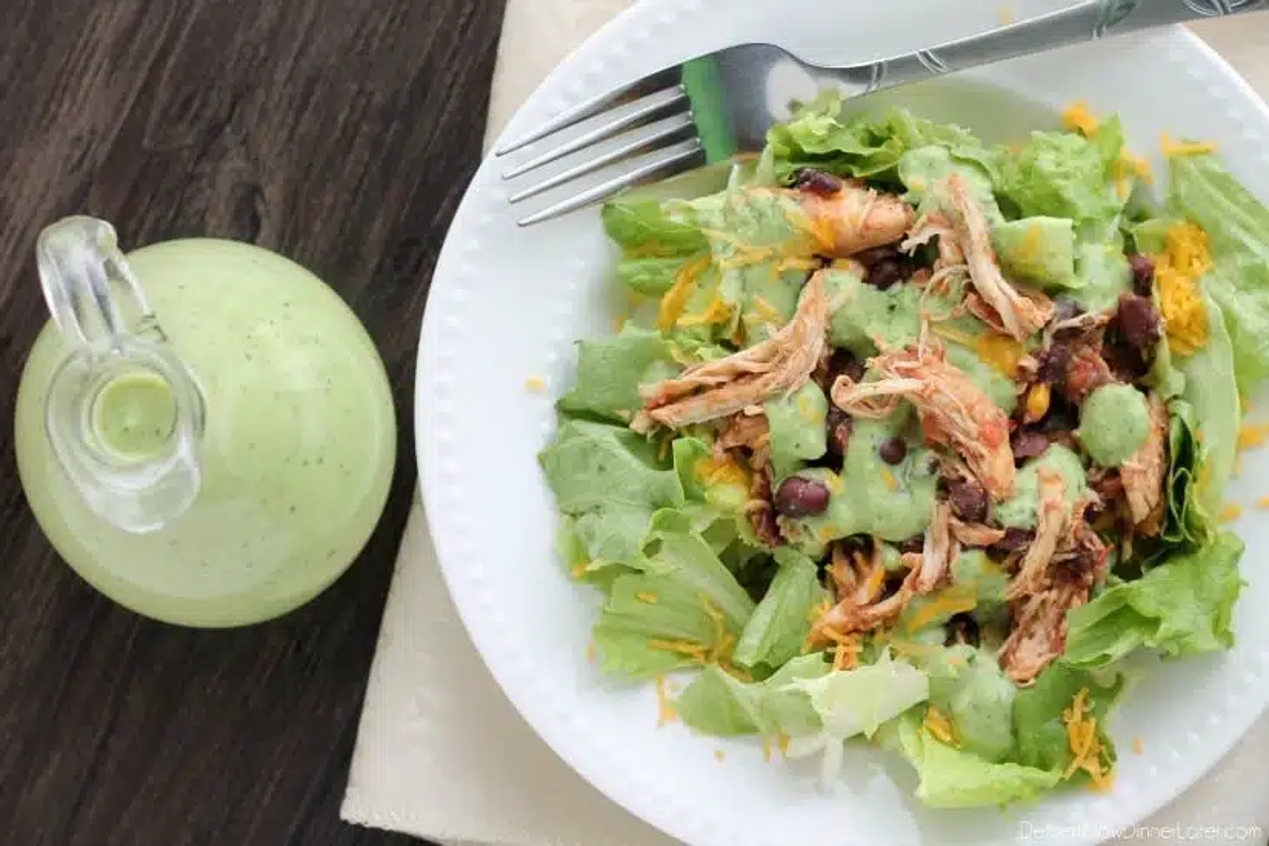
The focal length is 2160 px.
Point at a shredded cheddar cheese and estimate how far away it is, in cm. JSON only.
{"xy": [1183, 286], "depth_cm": 56.2}
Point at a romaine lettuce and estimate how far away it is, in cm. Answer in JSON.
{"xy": [1162, 608], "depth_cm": 55.1}
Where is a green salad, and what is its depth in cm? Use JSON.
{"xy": [915, 443], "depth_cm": 56.9}
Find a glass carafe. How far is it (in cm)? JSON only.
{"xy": [200, 426], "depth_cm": 51.7}
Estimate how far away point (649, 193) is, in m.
0.59
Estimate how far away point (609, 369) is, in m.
0.58
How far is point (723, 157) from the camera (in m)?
0.58
